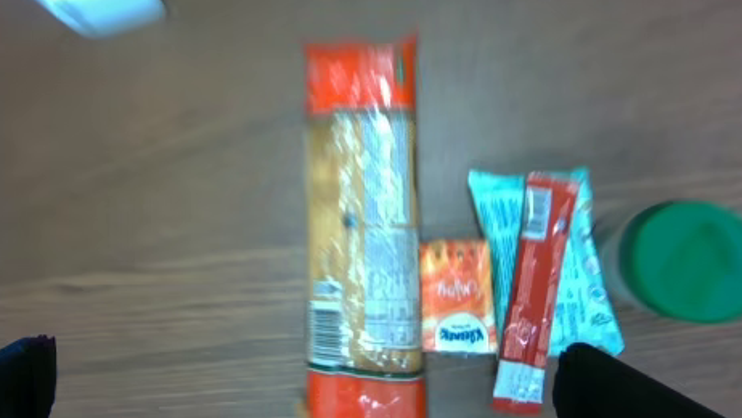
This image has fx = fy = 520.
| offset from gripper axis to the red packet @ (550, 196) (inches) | right: 6, down: 3 |
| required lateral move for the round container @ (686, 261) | right |
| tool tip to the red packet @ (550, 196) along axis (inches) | 9 |
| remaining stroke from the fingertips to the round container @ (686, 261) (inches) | 6 |
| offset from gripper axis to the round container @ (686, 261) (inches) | right: 8, down: 3 |
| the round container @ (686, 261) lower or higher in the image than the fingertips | higher |
